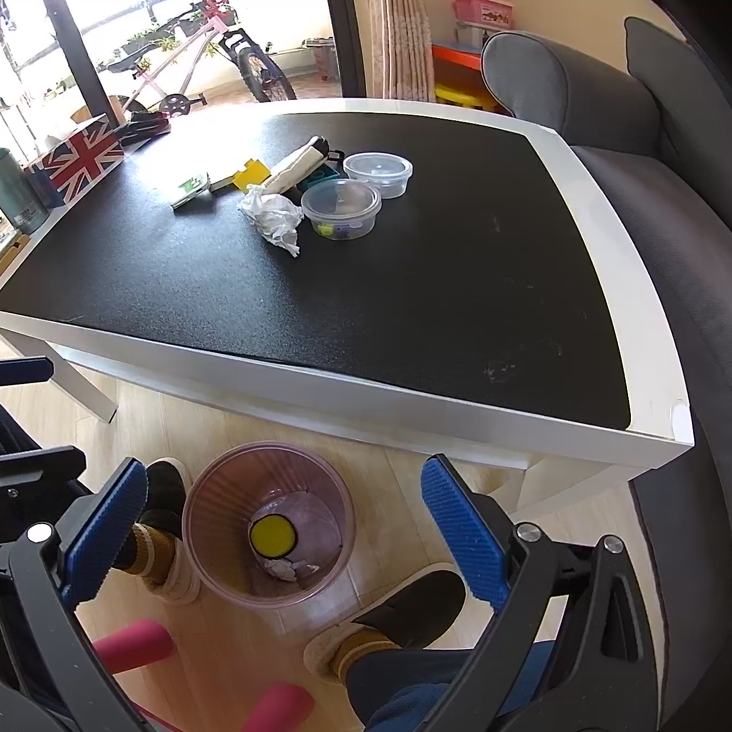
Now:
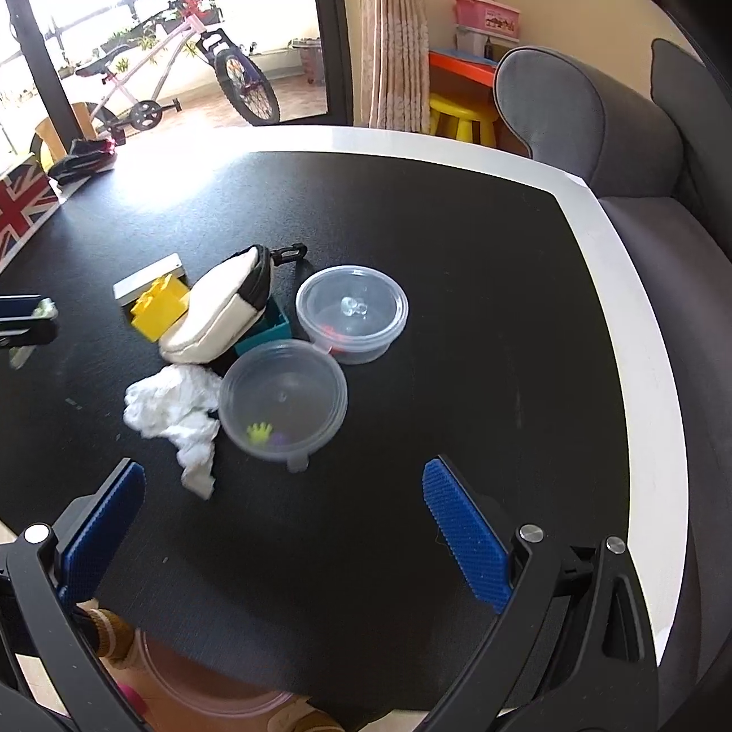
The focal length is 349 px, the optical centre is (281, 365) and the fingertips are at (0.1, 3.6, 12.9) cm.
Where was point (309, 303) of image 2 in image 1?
[350, 165]
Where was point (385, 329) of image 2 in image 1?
[399, 173]
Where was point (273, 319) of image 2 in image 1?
[328, 175]
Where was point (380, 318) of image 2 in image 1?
[396, 170]
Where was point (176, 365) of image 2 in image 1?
[269, 194]
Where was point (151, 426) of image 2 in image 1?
[257, 215]
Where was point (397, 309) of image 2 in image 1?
[405, 167]
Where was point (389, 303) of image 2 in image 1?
[401, 166]
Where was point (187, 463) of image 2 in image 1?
[282, 234]
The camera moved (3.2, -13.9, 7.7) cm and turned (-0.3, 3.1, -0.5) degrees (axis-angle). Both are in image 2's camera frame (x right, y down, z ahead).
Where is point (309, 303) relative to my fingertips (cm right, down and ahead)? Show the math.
Match in image 1: (350, 165)
Lens distortion: too large to triangulate
Depth by eye ≈ 18.5 cm
Right of the camera = (x - centre x) * depth / focal length = (309 - 281) * 18.5 / 349 = 1.5 cm
Down from the camera = (y - centre y) * depth / focal length = (303 - 365) * 18.5 / 349 = -3.3 cm
Offset = (right, down, depth) - fingertips = (1.5, -3.3, 18.5) - (0.1, 3.6, 12.9) = (1.4, -6.9, 5.6) cm
Between the fingers? no
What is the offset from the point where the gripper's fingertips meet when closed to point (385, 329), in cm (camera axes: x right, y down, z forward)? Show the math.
Match in image 1: (399, 173)
Lens distortion: too large to triangulate
Depth by eye ≈ 16.8 cm
Right of the camera ≈ 5.2 cm
Down from the camera ≈ -1.8 cm
Offset = (right, down, depth) - fingertips = (5.2, -1.8, 16.8) - (0.1, 3.6, 12.9) = (5.1, -5.4, 3.9) cm
Between the fingers? no
